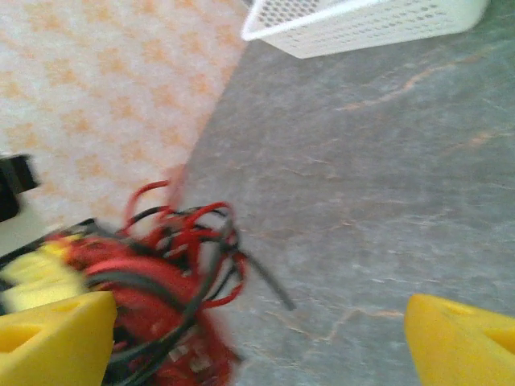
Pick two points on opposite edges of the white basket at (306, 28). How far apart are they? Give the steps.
Real size ≈ 31.2 cm
Edge pixels: (242, 28), (467, 28)
Apparent size = 467 - 242 = 225 px
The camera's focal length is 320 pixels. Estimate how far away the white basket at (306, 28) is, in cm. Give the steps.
Depth = focal length × real size / apparent size = 320 × 31.2 / 225 = 44.4 cm
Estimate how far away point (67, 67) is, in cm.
59.9
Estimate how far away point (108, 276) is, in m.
0.132
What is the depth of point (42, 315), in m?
0.075
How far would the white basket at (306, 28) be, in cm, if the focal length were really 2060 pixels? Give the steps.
Depth = focal length × real size / apparent size = 2060 × 31.2 / 225 = 285.7 cm
